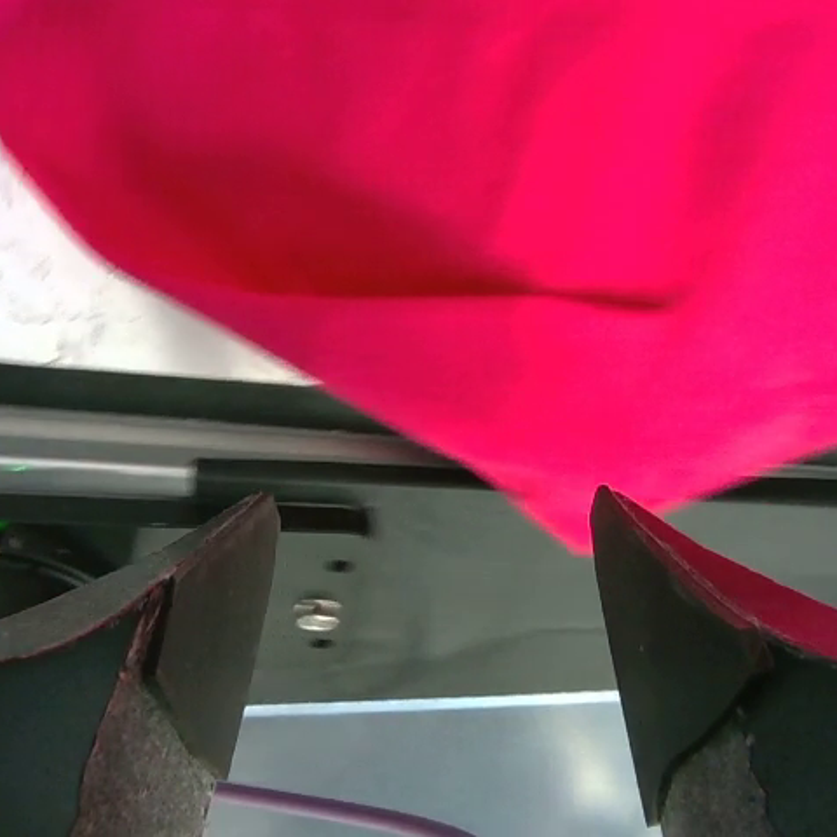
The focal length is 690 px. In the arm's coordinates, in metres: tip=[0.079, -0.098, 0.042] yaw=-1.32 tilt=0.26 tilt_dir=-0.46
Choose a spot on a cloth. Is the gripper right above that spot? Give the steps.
Cloth: pixel (595, 243)
Spot straight below the gripper: (408, 413)
Offset right in the picture ≈ 0.045 m
Offset up in the picture ≈ 0.042 m
Picture right, in the arm's axes = (cos(yaw), sin(yaw)) = (cos(-1.32), sin(-1.32)) = (0.248, -0.969)
Picture up, in the arm's axes = (-sin(yaw), cos(yaw)) = (0.969, 0.248)
Move = offset right × picture right + offset up × picture up = 0.045 × (0.248, -0.969) + 0.042 × (0.969, 0.248) = (0.052, -0.033) m
New position = tip + move = (0.079, -0.098) + (0.052, -0.033) = (0.131, -0.131) m
Distance to move = √(0.052² + (-0.033)²) = 0.062 m
Lined up (within 0.02 m)? 0.062 ≥ 0.02, so no
